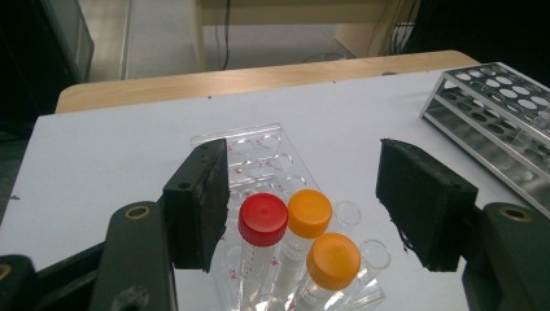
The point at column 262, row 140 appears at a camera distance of 23.5 centimeters.
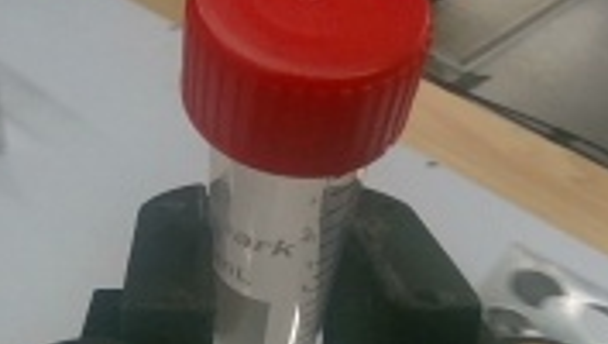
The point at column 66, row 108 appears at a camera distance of 42.2 centimeters.
